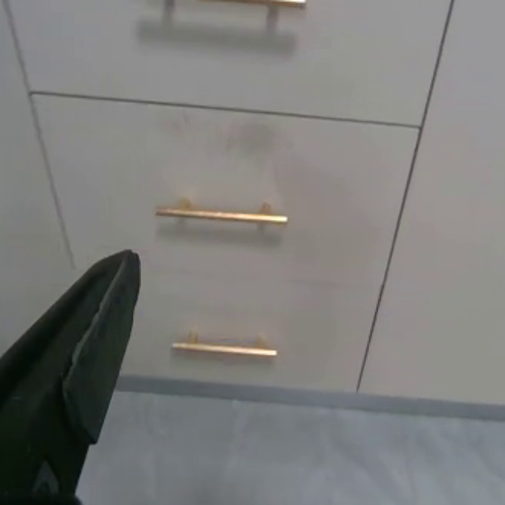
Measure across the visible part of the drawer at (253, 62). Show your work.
Actual size ≈ 40.5 cm
Edge pixels: (25, 62), (435, 62)
Size in pixels = 435 - 25 = 410 px
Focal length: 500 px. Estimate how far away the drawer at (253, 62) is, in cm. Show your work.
Distance = focal length · actual size / size in pixels = 500 · 40.5 / 410 = 49.4 cm
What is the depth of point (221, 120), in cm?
52.8
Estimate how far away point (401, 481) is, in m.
0.812
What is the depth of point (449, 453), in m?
0.851
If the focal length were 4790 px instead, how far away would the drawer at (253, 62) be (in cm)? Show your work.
Distance = focal length · actual size / size in pixels = 4790 · 40.5 / 410 = 473.2 cm
